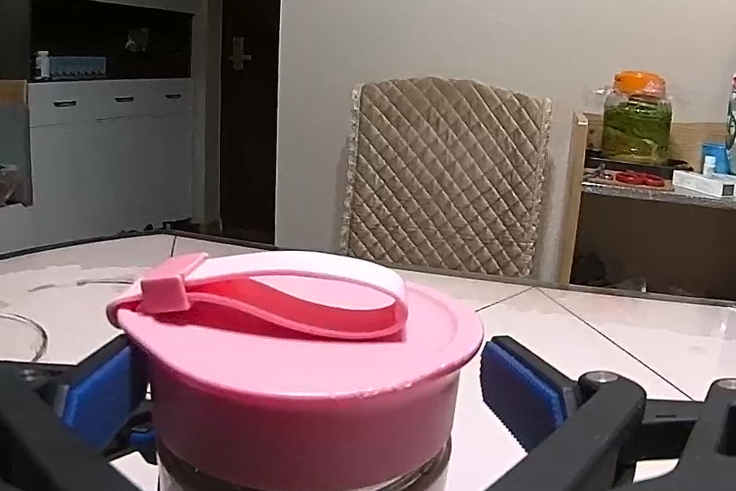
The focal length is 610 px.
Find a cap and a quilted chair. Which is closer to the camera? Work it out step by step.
Cap: pixel (303, 410), depth: about 10.6 cm
Quilted chair: pixel (445, 174), depth: about 122.6 cm
Comparison: 10.6 < 122.6
Closer to the camera: cap
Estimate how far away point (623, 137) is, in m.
1.071
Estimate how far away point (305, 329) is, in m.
0.133
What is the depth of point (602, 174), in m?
0.972
